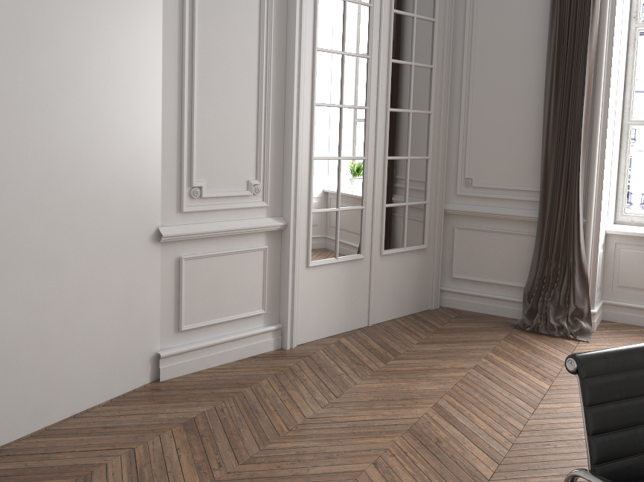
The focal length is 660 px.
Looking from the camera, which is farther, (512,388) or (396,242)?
(396,242)

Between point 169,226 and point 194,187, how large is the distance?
25 cm

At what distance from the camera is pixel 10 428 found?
282 centimetres

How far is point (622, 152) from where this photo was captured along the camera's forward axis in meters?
5.02

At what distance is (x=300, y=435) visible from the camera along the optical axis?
2.96 meters

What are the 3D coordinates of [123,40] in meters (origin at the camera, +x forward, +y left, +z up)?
(3.06, 0.94, 0.95)

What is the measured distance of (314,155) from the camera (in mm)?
4047

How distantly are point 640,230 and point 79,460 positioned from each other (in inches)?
159

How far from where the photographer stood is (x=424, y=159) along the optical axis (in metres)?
4.80

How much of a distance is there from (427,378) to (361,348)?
0.58 meters

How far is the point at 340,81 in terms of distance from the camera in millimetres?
4109

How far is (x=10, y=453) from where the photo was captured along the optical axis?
274 centimetres

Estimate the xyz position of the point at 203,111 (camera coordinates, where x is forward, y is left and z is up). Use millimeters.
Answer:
(3505, 638, 700)

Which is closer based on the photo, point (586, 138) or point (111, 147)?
point (111, 147)

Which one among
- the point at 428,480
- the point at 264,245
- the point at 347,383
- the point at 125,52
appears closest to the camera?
the point at 428,480

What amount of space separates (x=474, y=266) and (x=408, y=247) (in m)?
0.61

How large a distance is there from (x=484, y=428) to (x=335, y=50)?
7.75 feet

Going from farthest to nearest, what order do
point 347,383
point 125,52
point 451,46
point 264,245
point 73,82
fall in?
point 451,46 → point 264,245 → point 347,383 → point 125,52 → point 73,82

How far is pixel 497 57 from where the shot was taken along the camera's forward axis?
4.76 meters

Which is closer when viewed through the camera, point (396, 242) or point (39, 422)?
point (39, 422)

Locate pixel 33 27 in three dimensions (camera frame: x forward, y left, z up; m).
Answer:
(2.66, 1.18, 0.88)

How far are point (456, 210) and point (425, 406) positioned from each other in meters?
2.08

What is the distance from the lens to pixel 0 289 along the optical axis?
269 centimetres
